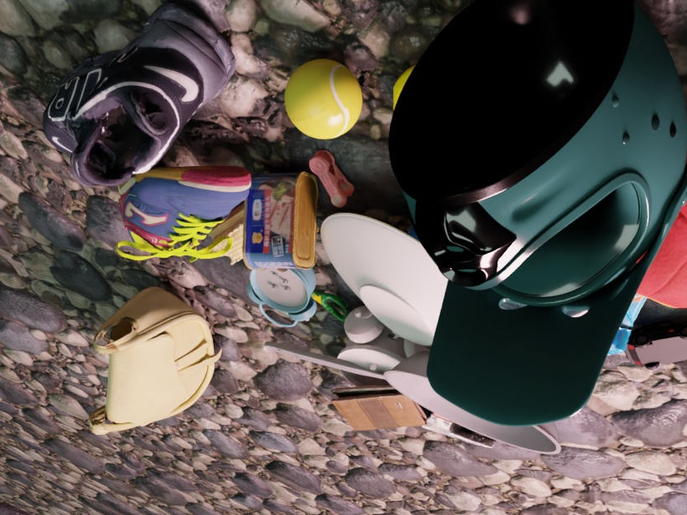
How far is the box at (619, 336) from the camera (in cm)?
76.1
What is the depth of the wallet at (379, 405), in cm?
97.0
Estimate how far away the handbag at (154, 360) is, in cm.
103.1
